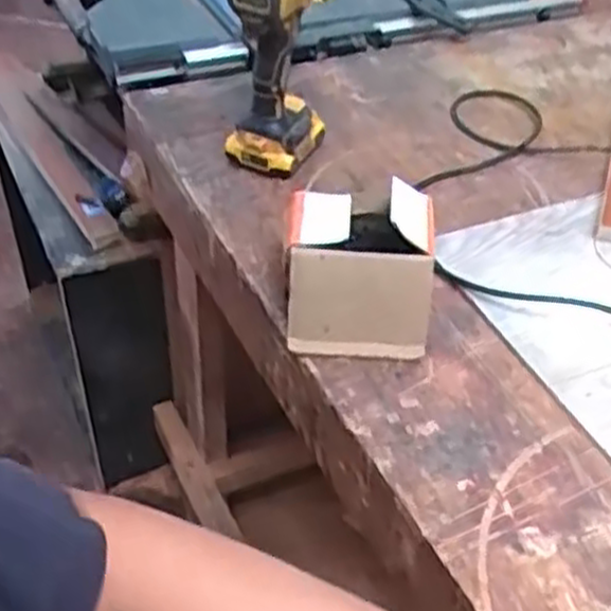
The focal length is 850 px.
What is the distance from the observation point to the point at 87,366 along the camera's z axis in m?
1.44

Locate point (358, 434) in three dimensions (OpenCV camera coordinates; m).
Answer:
(0.043, 0.104, 0.678)

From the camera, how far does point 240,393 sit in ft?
4.79

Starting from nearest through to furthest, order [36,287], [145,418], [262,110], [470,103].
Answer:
[262,110], [470,103], [145,418], [36,287]

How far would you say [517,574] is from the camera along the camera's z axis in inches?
23.01

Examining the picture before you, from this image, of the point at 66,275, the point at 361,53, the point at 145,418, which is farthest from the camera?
the point at 145,418

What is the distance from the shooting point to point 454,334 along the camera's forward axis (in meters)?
0.78

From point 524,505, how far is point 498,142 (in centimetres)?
52.8

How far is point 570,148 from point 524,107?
10.1cm

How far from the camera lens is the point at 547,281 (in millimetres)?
839

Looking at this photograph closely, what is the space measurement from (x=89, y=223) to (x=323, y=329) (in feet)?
2.19

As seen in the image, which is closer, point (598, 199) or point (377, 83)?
point (598, 199)

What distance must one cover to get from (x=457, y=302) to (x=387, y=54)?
1.694 ft

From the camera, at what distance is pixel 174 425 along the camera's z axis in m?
1.43

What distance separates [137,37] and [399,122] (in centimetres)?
109.9

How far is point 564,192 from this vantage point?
93.7 centimetres

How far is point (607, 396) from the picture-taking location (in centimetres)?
71.8

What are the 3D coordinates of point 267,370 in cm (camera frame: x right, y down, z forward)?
(-3.7, 6.3, 82.5)

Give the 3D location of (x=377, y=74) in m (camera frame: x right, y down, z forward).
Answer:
(0.097, -0.309, 1.146)

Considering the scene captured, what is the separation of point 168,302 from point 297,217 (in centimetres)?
62.7

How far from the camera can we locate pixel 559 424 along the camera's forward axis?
69.4 cm

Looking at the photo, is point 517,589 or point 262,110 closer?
point 517,589
